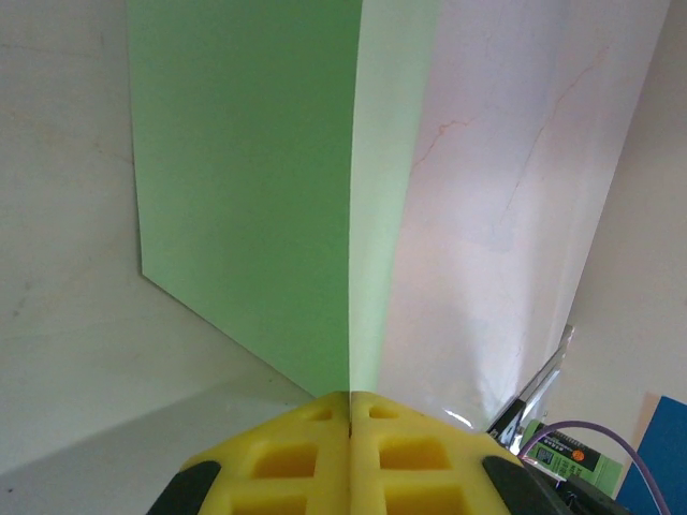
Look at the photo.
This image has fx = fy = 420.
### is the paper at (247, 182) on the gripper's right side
No.

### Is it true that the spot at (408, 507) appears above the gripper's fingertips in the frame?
No.

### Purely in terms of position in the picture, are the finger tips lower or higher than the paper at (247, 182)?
In the picture, the finger tips appear lower than the paper at (247, 182).

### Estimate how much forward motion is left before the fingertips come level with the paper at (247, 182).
It's 0.7 cm.

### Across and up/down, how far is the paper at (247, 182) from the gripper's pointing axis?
You'd move 2.0 cm left and 5.0 cm up.

